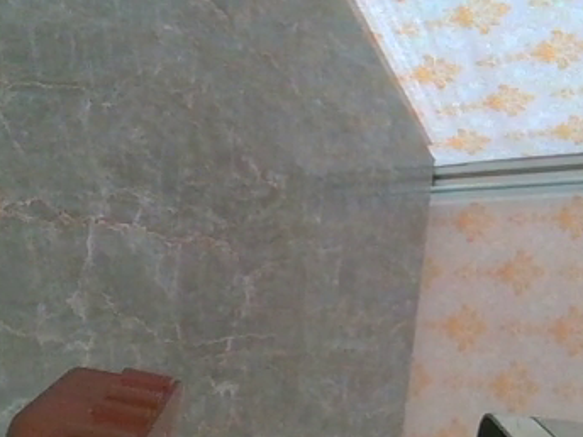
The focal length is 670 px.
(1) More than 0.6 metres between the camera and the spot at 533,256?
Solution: Yes.
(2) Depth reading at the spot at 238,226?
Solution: 0.443 metres.
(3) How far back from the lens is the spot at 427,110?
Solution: 0.798 metres.
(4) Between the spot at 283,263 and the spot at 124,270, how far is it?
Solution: 0.171 metres.
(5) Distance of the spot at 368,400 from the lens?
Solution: 0.631 metres.
